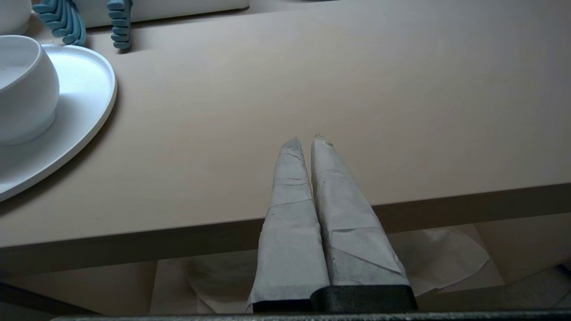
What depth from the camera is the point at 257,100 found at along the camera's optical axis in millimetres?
295

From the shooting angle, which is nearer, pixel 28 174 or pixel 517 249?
pixel 28 174

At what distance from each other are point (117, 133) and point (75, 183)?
0.061 m

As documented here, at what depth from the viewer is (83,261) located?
0.230 metres

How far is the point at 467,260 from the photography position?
0.613 m

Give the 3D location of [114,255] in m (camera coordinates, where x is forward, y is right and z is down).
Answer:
(0.228, -0.138, 0.075)

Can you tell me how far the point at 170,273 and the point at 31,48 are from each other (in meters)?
0.523

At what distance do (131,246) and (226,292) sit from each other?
0.438 m

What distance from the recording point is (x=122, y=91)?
0.318 metres

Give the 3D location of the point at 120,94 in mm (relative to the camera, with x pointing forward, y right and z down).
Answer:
(315, -184, -74)

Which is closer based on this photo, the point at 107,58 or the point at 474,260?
the point at 107,58

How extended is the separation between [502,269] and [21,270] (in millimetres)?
768

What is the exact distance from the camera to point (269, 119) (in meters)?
0.277

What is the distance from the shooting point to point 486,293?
1.968 ft

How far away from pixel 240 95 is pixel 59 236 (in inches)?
7.68

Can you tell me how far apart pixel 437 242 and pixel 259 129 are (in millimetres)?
543

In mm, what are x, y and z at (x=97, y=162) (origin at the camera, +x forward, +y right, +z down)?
(256, -171, 0)

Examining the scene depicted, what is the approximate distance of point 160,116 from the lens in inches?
11.36

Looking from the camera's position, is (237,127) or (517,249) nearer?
(237,127)

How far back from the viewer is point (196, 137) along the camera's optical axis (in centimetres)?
26.8

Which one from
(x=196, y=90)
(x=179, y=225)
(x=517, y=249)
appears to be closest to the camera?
(x=179, y=225)

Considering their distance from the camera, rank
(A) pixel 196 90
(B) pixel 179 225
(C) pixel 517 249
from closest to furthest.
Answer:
(B) pixel 179 225
(A) pixel 196 90
(C) pixel 517 249

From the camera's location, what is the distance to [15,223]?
0.722 ft
